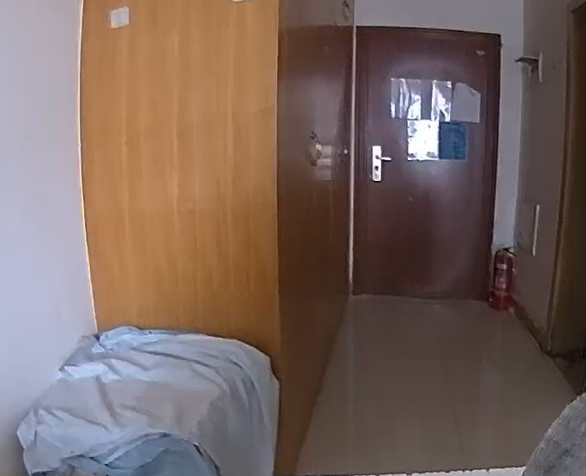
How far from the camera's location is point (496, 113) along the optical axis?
3.554 metres

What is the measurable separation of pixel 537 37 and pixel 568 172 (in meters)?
1.164

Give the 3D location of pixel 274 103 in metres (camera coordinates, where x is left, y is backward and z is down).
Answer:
(0.053, -1.376, -0.358)

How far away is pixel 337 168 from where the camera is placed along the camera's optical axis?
279.3 cm

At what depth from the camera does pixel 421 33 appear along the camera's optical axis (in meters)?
3.573

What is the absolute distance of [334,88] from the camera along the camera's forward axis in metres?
2.647

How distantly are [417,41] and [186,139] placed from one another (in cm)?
269.2

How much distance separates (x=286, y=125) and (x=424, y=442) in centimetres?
125.1

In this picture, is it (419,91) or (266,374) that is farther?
(419,91)

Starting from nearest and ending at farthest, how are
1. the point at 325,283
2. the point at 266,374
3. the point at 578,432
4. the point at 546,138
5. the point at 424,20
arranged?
the point at 578,432 < the point at 266,374 < the point at 325,283 < the point at 546,138 < the point at 424,20

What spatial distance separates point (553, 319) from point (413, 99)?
1.831 meters

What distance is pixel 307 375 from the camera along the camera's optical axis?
1946 millimetres

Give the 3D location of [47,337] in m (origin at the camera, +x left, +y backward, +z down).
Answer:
(0.654, -1.294, 0.222)

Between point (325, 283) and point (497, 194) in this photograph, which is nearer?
point (325, 283)

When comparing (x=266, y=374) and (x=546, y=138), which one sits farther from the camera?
(x=546, y=138)

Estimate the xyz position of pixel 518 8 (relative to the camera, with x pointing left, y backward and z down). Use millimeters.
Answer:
(-1524, -3415, -1791)

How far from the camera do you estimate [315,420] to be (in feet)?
6.757

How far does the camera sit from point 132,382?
49.55 inches

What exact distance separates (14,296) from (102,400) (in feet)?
1.113

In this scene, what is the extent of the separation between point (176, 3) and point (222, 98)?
12.83 inches

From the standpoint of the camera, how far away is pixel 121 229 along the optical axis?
4.916 feet

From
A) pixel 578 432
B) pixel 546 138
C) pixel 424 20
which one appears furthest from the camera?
pixel 424 20

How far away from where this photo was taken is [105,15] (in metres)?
1.403
